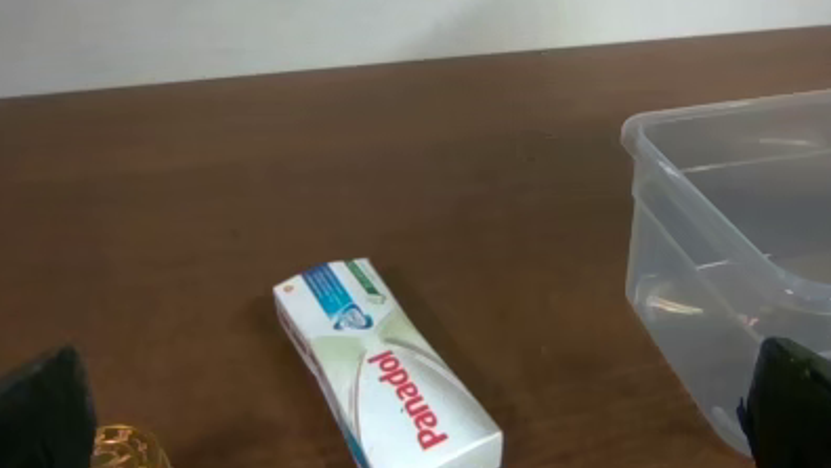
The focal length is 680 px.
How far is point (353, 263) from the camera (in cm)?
34.2
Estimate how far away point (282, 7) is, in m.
0.601
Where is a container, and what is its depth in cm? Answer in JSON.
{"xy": [804, 187], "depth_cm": 36.1}
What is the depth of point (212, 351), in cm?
33.3
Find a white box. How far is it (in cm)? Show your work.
Pixel: (420, 431)
Opposite edges: (332, 406), (434, 352)
Size in the image = sqrt((434 - 332)^2 + (406 - 352)^2) = 115 px
Real size ≈ 4.7 cm
Depth = focal length * real size / size in the image = 680 * 4.7 / 115 = 27.8 cm
